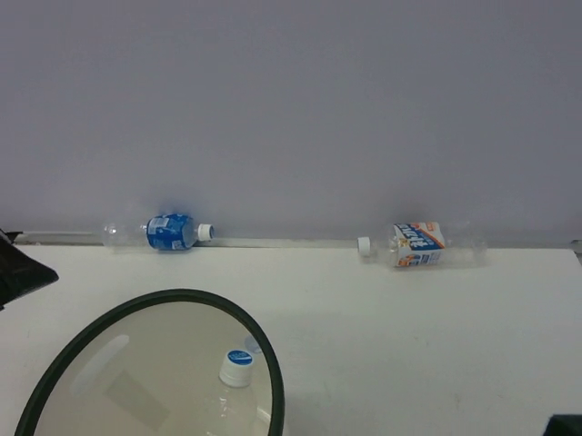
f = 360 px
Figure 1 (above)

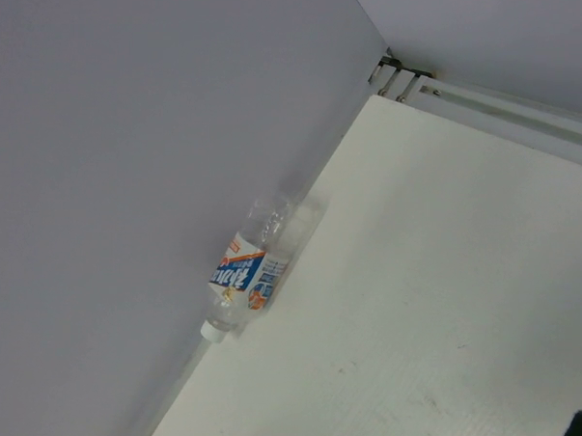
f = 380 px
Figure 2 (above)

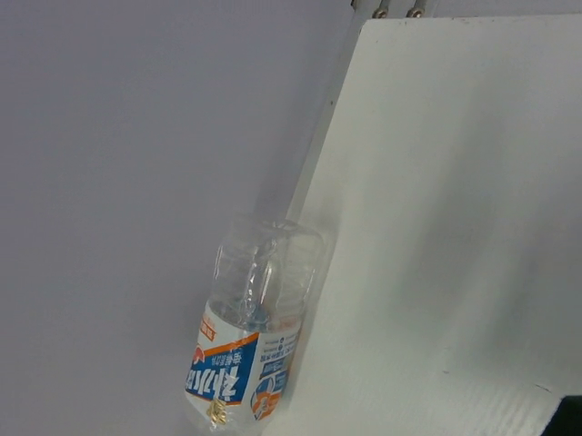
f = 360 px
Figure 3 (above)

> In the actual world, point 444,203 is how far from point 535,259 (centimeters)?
5.1
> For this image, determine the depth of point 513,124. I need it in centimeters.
17.4
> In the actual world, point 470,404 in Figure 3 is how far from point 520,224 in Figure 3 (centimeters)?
9.7
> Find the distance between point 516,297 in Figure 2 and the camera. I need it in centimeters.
29.6
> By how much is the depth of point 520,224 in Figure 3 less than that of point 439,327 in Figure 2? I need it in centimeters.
16.1
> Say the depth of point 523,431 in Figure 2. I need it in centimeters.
27.5
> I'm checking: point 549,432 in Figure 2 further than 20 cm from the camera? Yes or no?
Yes.
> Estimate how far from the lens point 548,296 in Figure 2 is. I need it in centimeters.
28.3
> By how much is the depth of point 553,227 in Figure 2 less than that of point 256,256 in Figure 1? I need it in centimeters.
29.3
